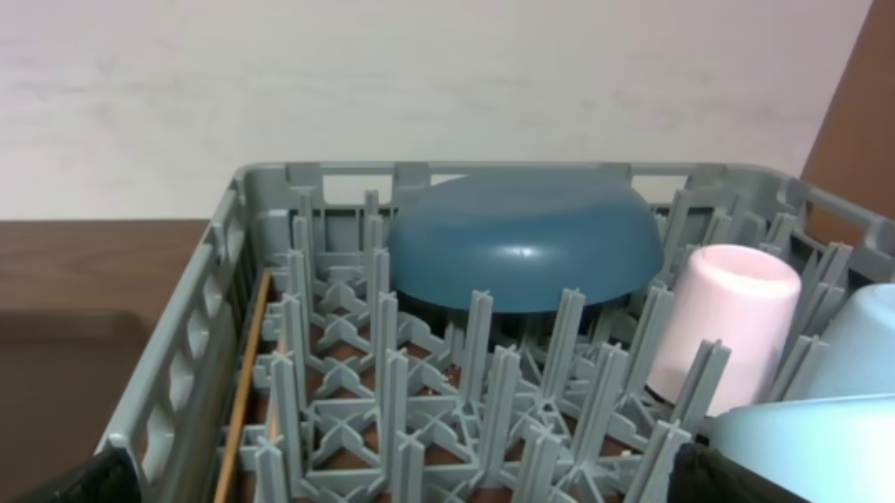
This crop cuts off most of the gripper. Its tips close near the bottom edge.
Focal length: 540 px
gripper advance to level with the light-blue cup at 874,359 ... 0.16 meters
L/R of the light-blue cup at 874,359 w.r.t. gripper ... right
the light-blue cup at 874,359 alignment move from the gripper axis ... 0.24 meters to the right, 0.07 meters down
